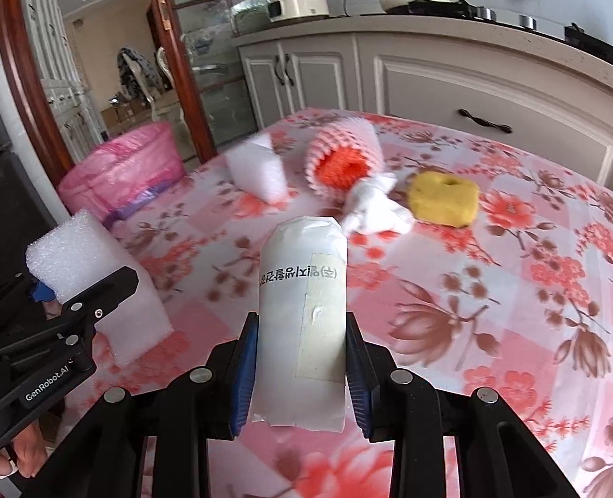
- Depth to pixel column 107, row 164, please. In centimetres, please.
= 48.0
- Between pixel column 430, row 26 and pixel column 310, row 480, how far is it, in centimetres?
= 69.0
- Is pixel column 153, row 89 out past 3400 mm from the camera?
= No
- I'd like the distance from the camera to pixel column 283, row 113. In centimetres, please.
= 112.5
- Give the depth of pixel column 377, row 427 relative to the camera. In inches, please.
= 2.5
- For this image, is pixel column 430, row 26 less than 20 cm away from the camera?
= No
